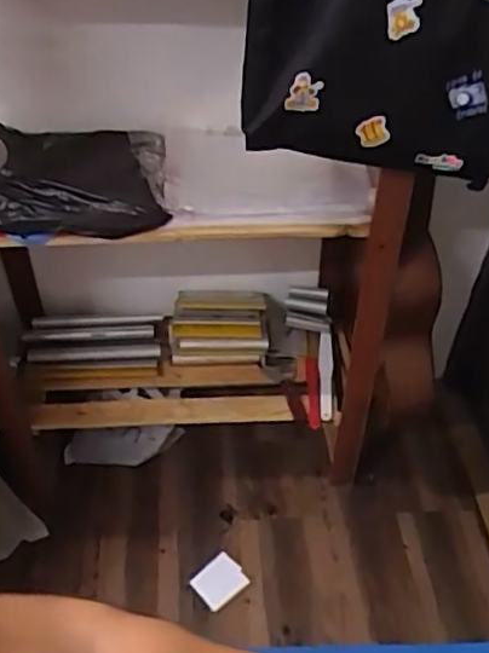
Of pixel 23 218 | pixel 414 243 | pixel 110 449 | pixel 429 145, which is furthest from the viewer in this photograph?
pixel 110 449

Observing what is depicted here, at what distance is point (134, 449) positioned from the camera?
179.2cm

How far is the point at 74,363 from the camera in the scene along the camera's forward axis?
1670 millimetres

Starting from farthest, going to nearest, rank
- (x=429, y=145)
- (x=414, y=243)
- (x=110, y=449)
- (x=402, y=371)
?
(x=110, y=449) → (x=402, y=371) → (x=414, y=243) → (x=429, y=145)

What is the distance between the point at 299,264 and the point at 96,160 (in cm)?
62.2

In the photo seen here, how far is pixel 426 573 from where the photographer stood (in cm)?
172.4

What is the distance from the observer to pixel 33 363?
1652 mm

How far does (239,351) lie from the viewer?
1697mm

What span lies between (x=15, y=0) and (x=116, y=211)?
0.51m

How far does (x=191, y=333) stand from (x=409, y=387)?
51.8cm

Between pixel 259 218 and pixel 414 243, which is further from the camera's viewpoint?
pixel 414 243

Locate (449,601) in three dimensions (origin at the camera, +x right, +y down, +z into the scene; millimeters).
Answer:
(478, 644, 1692)

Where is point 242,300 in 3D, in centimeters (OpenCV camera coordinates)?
(-0.5, -6.3, 169.6)

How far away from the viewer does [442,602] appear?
1693 millimetres

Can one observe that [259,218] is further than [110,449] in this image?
No

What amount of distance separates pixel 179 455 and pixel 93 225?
2.803ft

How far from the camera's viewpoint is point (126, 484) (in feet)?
5.96

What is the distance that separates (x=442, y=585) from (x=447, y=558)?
67mm

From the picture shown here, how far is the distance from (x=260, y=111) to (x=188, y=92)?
1.462 ft

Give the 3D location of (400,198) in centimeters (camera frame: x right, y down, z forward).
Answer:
(25.6, -21.1, 116.8)

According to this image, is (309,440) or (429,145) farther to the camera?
(309,440)

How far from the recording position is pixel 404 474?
69.71 inches

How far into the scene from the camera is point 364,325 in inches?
63.49
